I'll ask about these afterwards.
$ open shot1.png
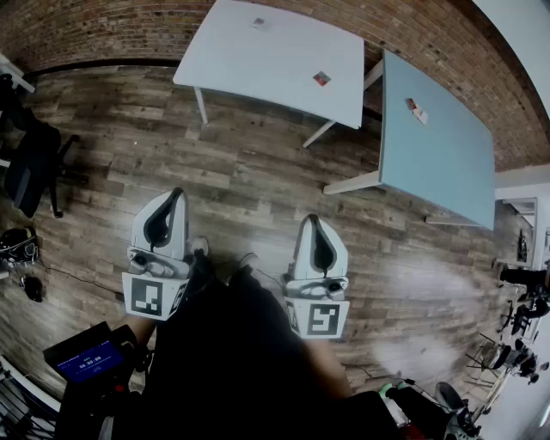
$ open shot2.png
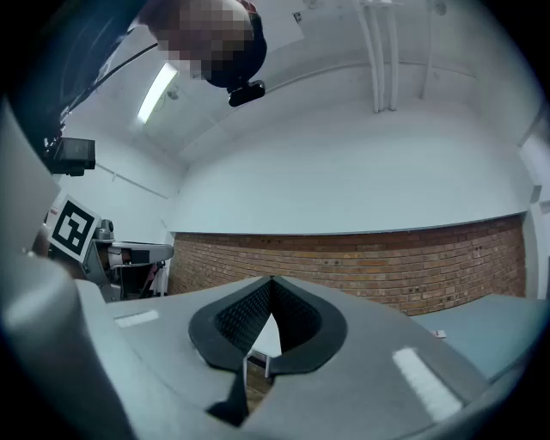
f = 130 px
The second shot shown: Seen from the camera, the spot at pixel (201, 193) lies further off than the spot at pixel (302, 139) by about 2.2 feet.
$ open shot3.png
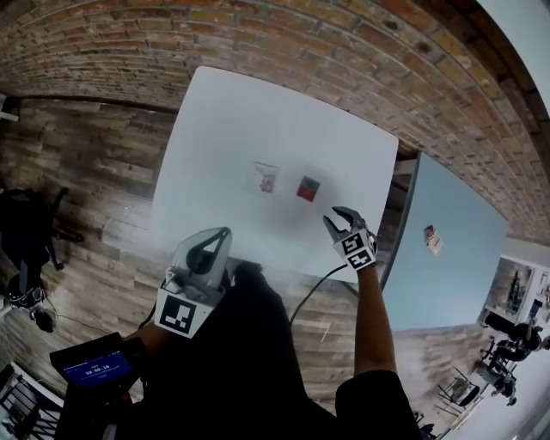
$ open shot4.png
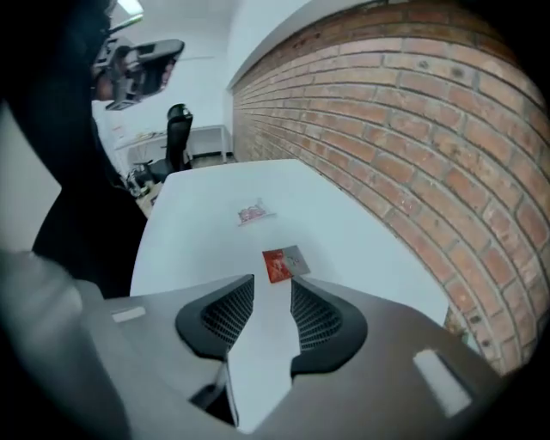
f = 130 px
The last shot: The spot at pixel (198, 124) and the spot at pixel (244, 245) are 9.6 feet apart.
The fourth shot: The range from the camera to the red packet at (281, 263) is 0.7 feet.
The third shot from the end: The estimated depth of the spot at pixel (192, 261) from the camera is 5.8 feet.
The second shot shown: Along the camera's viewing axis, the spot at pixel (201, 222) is 5.5 feet out.
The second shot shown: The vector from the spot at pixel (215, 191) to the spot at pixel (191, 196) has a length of 2.5 feet.
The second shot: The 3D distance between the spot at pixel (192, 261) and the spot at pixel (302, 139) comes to 7.5 feet.
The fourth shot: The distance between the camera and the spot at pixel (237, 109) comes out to 5.3 feet.
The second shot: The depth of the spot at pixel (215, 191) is 5.7 feet.
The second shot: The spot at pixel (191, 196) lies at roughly 6.9 feet from the camera.
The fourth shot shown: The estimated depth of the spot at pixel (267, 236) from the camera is 0.8 feet.
